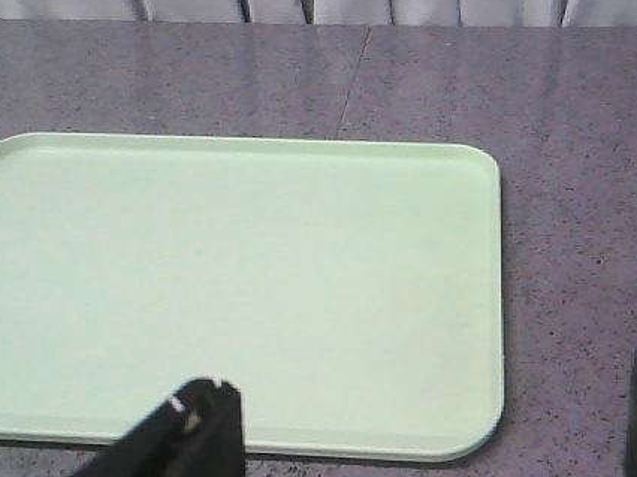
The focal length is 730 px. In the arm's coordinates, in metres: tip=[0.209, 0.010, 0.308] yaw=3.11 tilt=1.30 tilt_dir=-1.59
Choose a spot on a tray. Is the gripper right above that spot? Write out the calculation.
Tray: pixel (316, 274)
Going straight down, the gripper lands: below the image
Offset right in the image: about -0.074 m
Offset up in the image: about 0.264 m
Image right, in the arm's axes = (cos(yaw), sin(yaw)) = (cos(3.11), sin(3.11)) = (-1.000, 0.032)
Image up, in the arm's axes = (-sin(yaw), cos(yaw)) = (-0.032, -1.000)
Move = offset right * image right + offset up * image up = -0.074 * (-1.000, 0.032) + 0.264 * (-0.032, -1.000) = (0.066, -0.266) m
New position = tip + move = (0.209, 0.010) + (0.066, -0.266) = (0.275, -0.256) m
Length of the move = sqrt(0.066^2 + (-0.266)^2) = 0.274 m
Lined up (within 0.02 m)? 0.274 >= 0.02, so no
